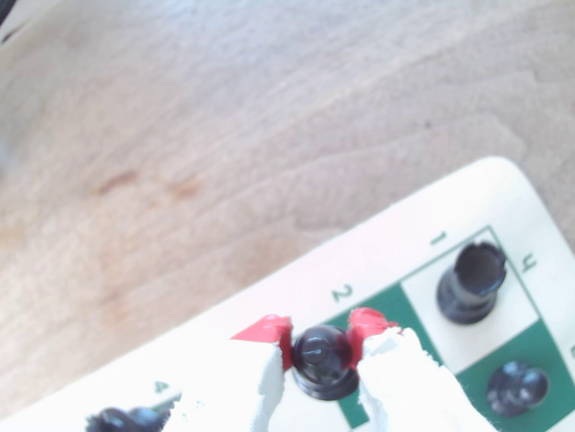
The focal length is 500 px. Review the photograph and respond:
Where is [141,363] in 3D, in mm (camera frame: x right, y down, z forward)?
(-56, 56, 173)

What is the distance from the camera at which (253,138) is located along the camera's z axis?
19.7 cm

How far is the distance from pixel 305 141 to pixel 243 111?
1.25 inches

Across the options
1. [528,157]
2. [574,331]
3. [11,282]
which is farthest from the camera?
[11,282]

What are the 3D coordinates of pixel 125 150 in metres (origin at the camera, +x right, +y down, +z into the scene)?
(-0.073, -0.030, 0.211)

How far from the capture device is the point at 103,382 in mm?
173

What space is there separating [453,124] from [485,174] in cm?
2.4

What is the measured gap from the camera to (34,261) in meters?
0.203

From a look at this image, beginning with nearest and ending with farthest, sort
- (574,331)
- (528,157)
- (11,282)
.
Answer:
(574,331) → (528,157) → (11,282)

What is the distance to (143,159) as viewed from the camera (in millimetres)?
206

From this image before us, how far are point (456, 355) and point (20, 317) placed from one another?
187 millimetres

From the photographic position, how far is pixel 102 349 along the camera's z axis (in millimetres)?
179

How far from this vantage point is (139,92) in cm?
22.2

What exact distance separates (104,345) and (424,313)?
123mm

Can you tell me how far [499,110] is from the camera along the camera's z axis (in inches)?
6.94

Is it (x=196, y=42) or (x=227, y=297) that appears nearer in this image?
(x=227, y=297)

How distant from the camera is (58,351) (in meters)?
0.184

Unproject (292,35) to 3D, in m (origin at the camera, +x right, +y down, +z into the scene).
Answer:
(0.002, -0.082, 0.212)

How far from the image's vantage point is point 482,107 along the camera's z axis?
178 millimetres

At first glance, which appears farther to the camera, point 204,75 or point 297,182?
point 204,75

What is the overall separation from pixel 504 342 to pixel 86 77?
23.5cm

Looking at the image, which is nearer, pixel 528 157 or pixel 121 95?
pixel 528 157

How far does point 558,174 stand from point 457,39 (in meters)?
0.075
